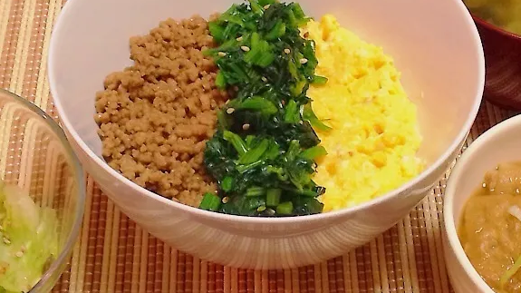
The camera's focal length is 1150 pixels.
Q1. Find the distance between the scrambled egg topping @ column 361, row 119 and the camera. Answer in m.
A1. 0.473 meters

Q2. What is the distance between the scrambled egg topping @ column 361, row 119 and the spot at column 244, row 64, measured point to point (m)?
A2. 0.053 meters

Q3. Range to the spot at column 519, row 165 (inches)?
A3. 18.0 inches

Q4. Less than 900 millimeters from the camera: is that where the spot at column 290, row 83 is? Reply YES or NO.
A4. YES

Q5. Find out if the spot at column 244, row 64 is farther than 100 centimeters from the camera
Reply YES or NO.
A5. NO

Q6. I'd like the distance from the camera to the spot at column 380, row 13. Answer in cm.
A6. 49.3 centimeters

